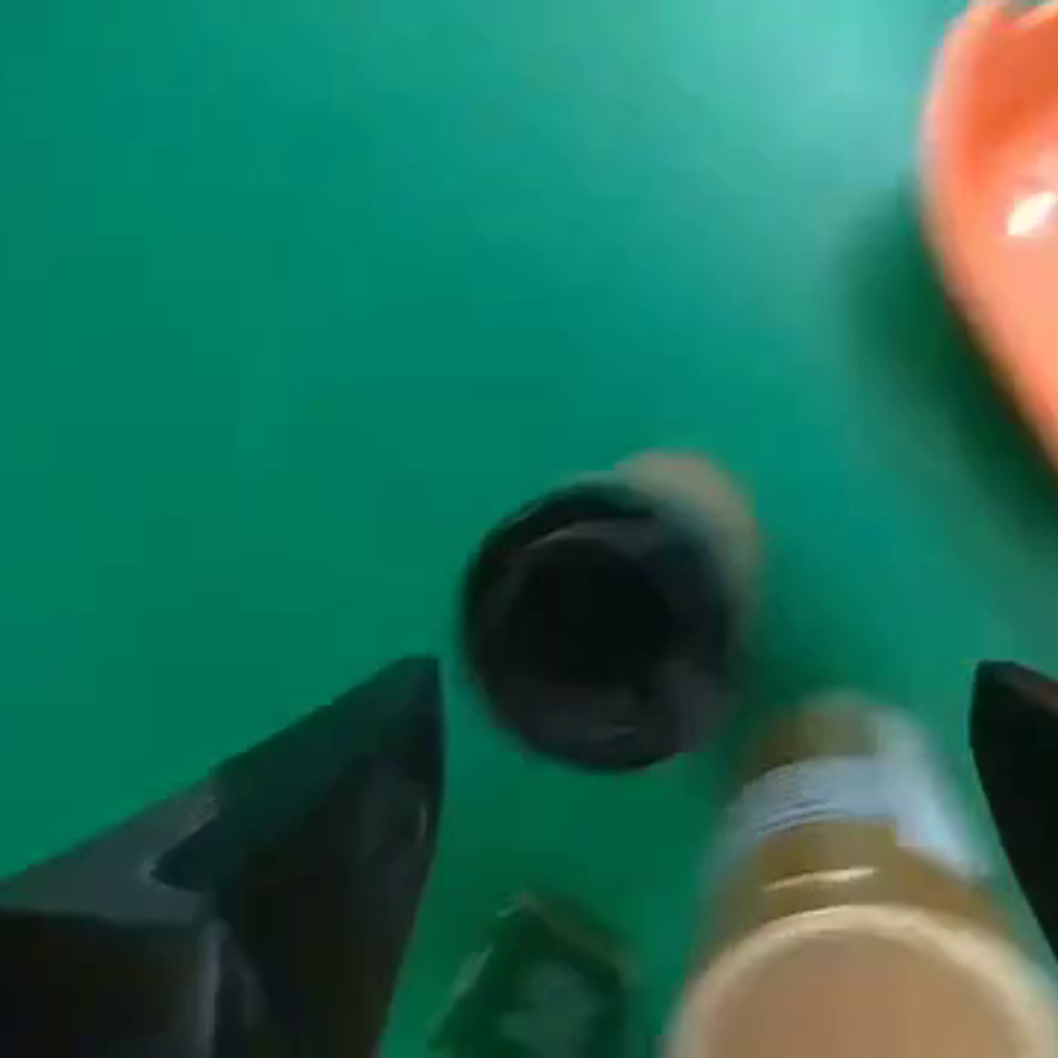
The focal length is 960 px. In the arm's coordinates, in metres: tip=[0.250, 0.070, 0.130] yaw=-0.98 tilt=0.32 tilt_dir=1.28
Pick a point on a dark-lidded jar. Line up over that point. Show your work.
Dark-lidded jar: pixel (601, 615)
Where the gripper would land: (740, 645)
Offset right in the picture ≈ -0.020 m
Offset up in the picture ≈ 0.004 m
Picture right, in the arm's axes = (cos(yaw), sin(yaw)) = (cos(-0.98), sin(-0.98)) = (0.557, -0.830)
Picture up, in the arm's axes = (-sin(yaw), cos(yaw)) = (0.830, 0.557)
Move = offset right · picture right + offset up · picture up = -0.020 · (0.557, -0.830) + 0.004 · (0.830, 0.557) = (-0.008, 0.019) m
Target = tip + move = (0.250, 0.070) + (-0.008, 0.019) = (0.242, 0.089) m
Distance to move = √((-0.008)² + 0.019²) = 0.021 m
Lined up before moving (within 0.02 m)? 0.021 ≥ 0.02, so no
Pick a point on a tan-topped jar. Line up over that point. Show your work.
Tan-topped jar: pixel (853, 912)
Where the gripper would land: (740, 645)
Offset right in the picture ≈ 0.016 m
Offset up in the picture ≈ -0.039 m
Picture right, in the arm's axes = (cos(yaw), sin(yaw)) = (cos(-0.98), sin(-0.98)) = (0.557, -0.830)
Picture up, in the arm's axes = (-sin(yaw), cos(yaw)) = (0.830, 0.557)
Move = offset right · picture right + offset up · picture up = 0.016 · (0.557, -0.830) + (-0.039) · (0.830, 0.557) = (-0.023, -0.035) m
Target = tip + move = (0.250, 0.070) + (-0.023, -0.035) = (0.227, 0.035) m
Distance to move = √((-0.023)² + (-0.035)²) = 0.042 m
Lined up before moving (within 0.02 m)? 0.042 ≥ 0.02, so no
